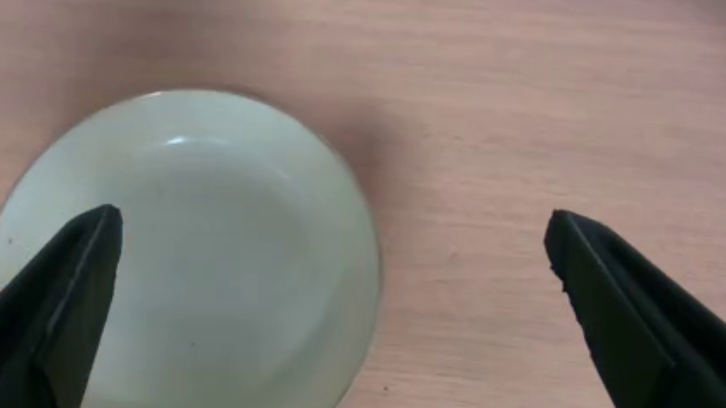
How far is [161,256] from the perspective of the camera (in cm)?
23.3

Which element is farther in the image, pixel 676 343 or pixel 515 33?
pixel 515 33

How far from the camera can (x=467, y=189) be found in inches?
9.99

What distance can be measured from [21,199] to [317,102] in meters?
0.14

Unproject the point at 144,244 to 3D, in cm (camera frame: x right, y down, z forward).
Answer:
(-9.4, 1.7, 23.4)

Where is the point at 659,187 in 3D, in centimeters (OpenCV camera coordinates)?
(12.7, -0.7, 26.0)

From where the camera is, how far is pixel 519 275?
24.3 centimetres

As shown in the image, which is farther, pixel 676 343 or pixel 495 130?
pixel 495 130

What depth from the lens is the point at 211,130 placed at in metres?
0.24

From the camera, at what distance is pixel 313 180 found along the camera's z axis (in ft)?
0.77

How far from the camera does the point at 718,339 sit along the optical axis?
8.7 centimetres

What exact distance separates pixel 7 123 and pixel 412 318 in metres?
0.21

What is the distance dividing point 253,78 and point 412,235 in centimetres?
10.6

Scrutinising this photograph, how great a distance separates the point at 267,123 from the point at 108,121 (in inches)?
2.66

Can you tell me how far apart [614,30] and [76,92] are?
257 mm

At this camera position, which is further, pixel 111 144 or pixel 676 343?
pixel 111 144

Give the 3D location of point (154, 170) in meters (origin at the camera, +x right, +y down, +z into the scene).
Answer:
(-0.091, -0.015, 0.239)

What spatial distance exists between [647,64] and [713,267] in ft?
0.32

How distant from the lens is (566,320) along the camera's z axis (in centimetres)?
23.9

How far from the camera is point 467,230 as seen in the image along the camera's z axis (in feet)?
0.81

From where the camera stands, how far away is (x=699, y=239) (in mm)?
254
